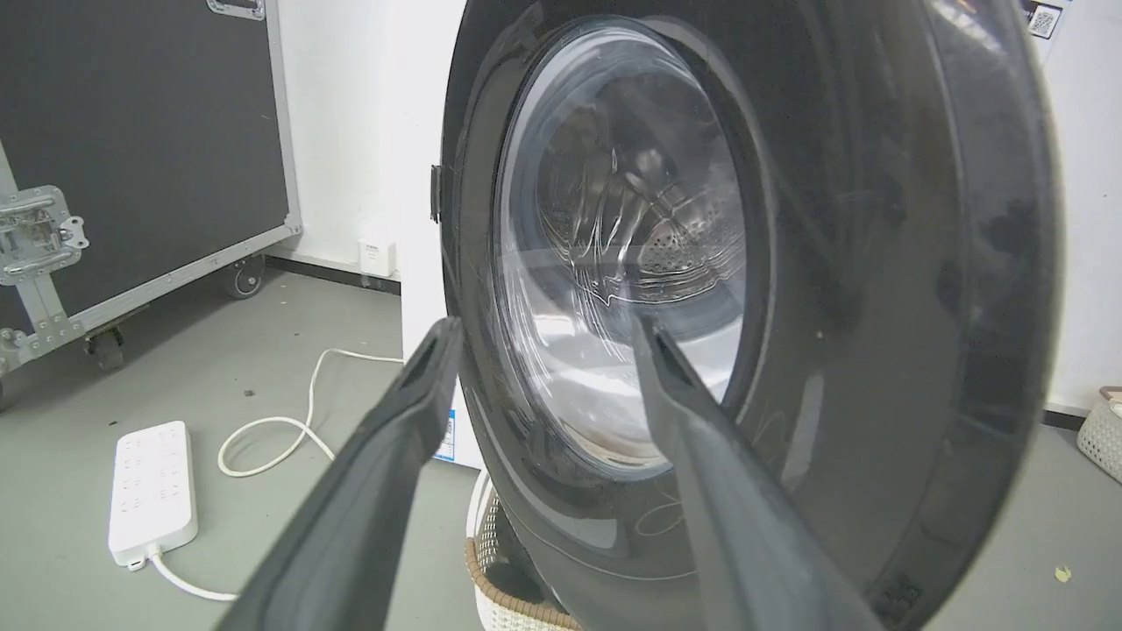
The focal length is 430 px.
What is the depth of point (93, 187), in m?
0.676
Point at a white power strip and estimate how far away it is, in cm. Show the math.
Pixel: (153, 524)
Edge pixels: (112, 500), (193, 491)
Apparent size = sqrt((193 - 112)^2 + (500 - 491)^2) = 81 px
Actual size ≈ 10.9 cm
Depth = focal length * actual size / apparent size = 430 * 10.9 / 81 = 57.9 cm
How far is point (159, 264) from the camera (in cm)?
82.8
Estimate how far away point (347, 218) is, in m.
1.182
